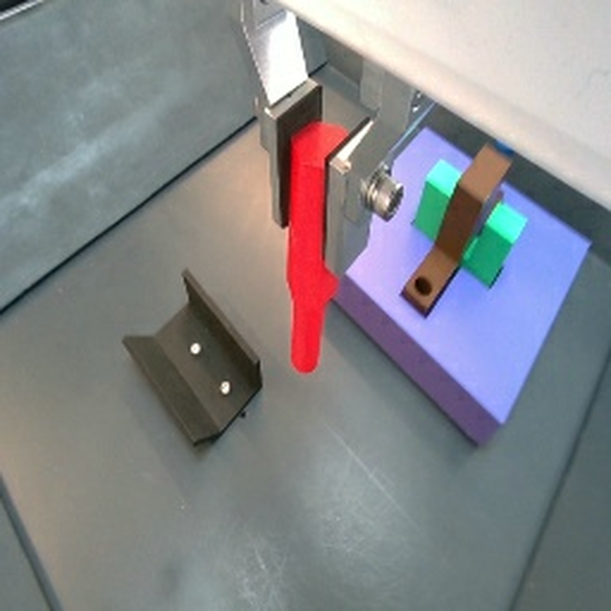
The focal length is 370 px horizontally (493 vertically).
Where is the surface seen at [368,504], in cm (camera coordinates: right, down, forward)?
(6.7, 14.4, 35.7)

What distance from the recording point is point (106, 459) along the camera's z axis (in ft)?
1.21

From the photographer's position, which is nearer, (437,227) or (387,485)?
(387,485)

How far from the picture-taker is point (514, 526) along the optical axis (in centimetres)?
35.2

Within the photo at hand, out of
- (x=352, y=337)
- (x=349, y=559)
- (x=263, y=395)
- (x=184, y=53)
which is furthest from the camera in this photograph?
(x=184, y=53)

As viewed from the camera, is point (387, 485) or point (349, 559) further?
point (387, 485)

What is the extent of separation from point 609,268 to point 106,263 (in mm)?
656

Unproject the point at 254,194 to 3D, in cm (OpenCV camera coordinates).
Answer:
(-6.3, -11.8, 52.8)

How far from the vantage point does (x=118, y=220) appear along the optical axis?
0.50 meters

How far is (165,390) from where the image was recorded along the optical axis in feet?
1.20

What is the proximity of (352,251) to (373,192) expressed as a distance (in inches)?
1.32

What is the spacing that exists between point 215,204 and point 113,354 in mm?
202

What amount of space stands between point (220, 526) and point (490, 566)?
249 millimetres

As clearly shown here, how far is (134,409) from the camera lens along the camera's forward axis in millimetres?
390

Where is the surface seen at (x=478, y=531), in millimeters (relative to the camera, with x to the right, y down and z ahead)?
(170, 161, 349)

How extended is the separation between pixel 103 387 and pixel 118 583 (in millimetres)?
148

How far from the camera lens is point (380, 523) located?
0.35 meters

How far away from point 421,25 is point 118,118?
1.711 ft

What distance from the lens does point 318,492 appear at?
1.183 ft

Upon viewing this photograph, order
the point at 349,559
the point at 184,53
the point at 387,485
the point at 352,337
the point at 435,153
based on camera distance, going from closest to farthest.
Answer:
the point at 349,559 < the point at 387,485 < the point at 352,337 < the point at 435,153 < the point at 184,53

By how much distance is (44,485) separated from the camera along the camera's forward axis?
1.165 feet

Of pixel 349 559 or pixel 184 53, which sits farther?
pixel 184 53

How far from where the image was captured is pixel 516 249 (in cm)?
42.7
